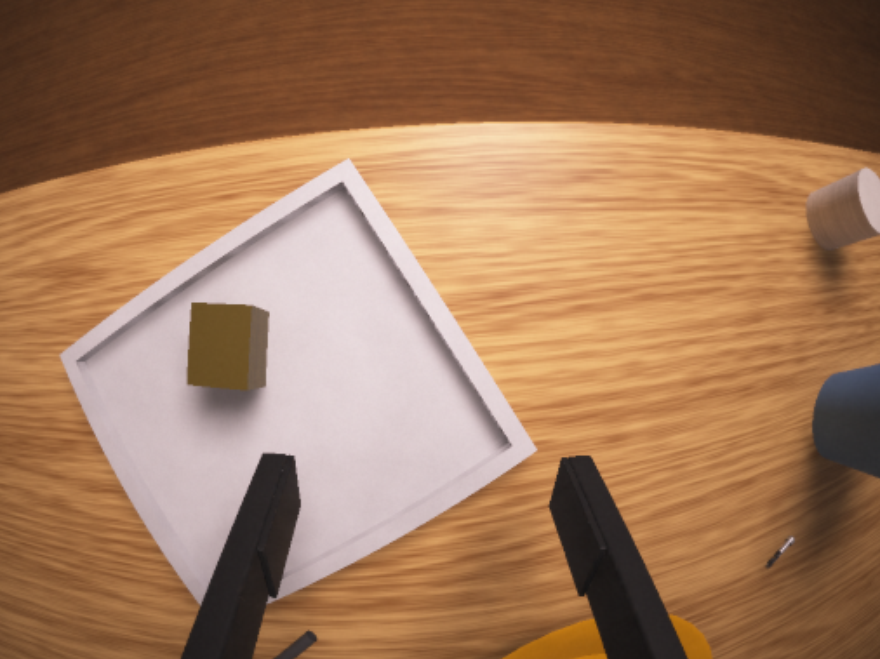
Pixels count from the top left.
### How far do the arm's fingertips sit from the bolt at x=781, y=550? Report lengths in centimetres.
23.0cm

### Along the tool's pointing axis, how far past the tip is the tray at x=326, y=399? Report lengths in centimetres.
4.7cm

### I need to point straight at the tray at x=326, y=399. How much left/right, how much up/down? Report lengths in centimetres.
left 4.1cm and up 0.6cm

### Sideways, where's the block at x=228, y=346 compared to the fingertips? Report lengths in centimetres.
left 7.5cm

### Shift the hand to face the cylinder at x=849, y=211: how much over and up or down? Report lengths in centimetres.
right 24.2cm and up 9.8cm

